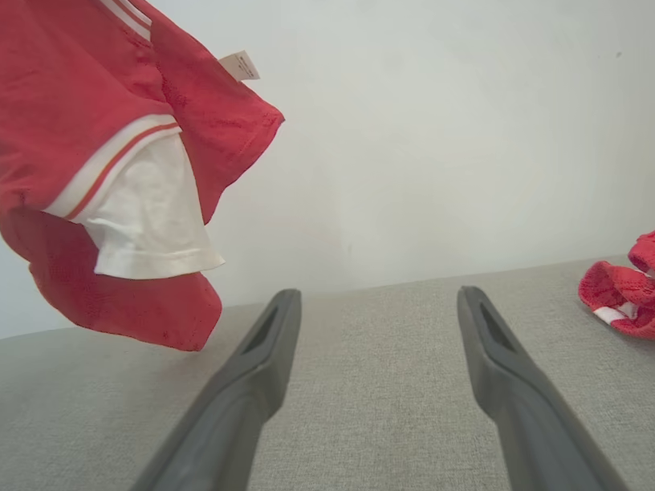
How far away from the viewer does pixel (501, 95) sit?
around 50.6 cm

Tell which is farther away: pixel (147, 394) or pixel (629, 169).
pixel (629, 169)

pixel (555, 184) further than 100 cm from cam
no

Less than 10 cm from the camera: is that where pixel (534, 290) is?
no

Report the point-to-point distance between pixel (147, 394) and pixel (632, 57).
around 66.0 cm

